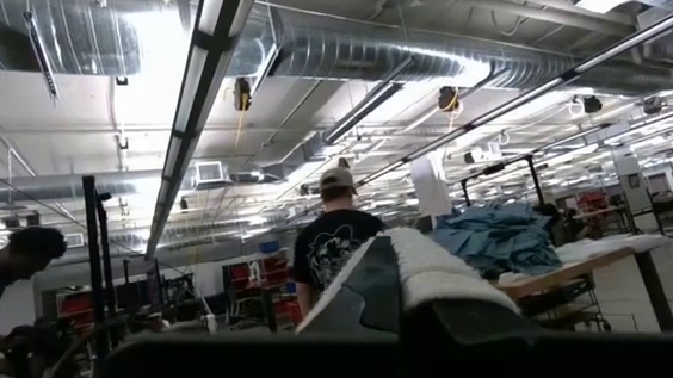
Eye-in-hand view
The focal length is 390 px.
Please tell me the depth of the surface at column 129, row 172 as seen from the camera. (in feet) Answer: 16.4 feet.
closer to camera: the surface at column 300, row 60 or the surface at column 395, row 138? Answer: The surface at column 300, row 60.
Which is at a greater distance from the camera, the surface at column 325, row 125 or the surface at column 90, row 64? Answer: The surface at column 325, row 125.
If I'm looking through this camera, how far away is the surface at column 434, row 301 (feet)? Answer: 0.2 feet.
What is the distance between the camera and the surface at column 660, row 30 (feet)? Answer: 9.1 feet.
